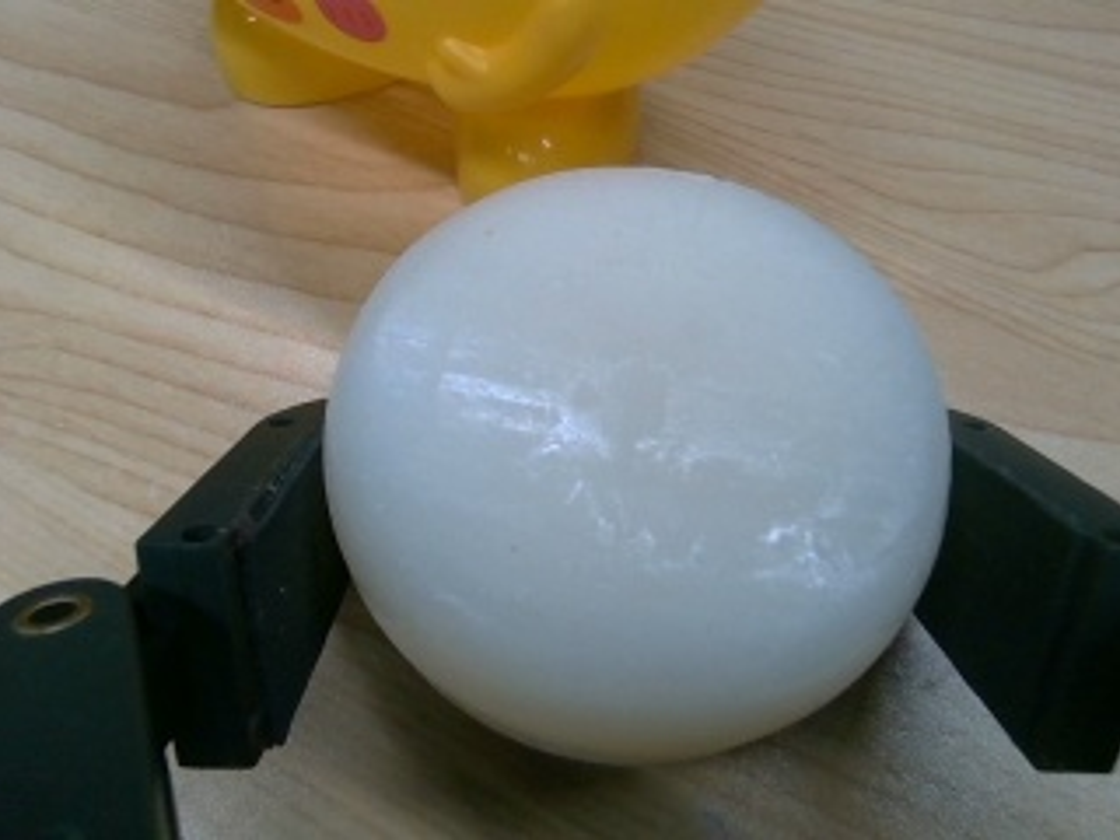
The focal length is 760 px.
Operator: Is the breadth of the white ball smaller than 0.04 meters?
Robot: No
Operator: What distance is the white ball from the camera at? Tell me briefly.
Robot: Looking through the camera, the white ball is about 0.066 meters away.
